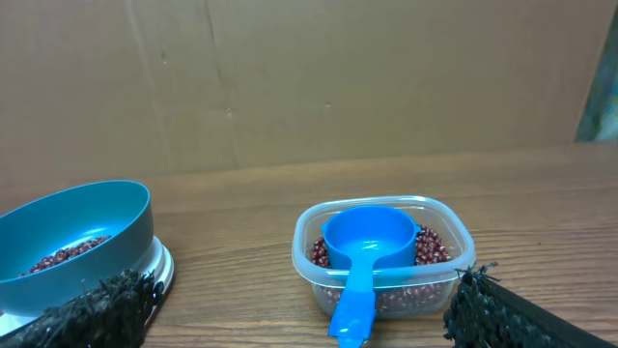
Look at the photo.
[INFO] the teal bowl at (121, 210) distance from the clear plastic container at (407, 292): 13.6 in.
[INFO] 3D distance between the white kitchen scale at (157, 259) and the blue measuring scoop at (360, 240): 8.9 in.
